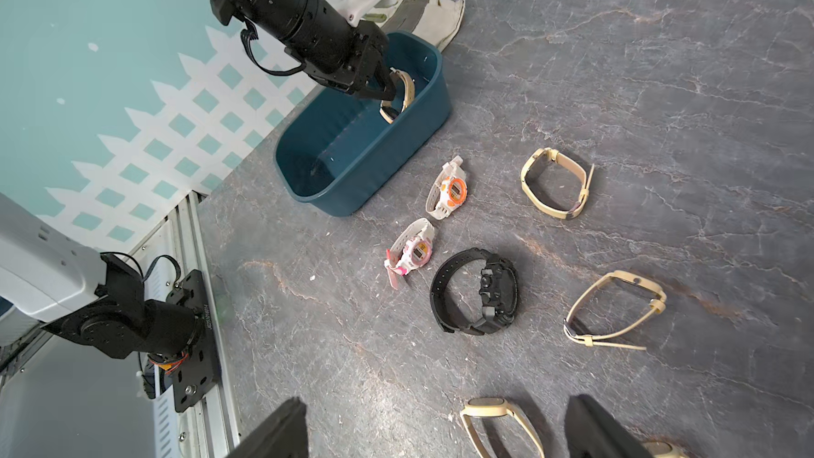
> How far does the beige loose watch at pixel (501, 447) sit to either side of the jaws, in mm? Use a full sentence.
Laterally, the beige loose watch at pixel (501, 447) lies away from the gripper tips by 53 millimeters to the right.
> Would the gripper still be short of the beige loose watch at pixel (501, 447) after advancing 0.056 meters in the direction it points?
Yep
